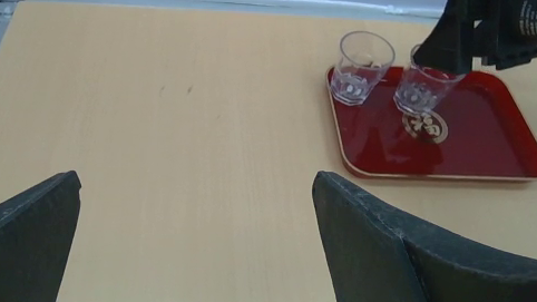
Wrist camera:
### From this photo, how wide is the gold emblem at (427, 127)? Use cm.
I'd estimate 5.4 cm.

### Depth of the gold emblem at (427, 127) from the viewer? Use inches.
The camera is 20.6 in from the gold emblem at (427, 127).

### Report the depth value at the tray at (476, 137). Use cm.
Estimated at 51.9 cm.

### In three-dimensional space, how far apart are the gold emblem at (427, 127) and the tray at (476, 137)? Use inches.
Around 2.3 in.

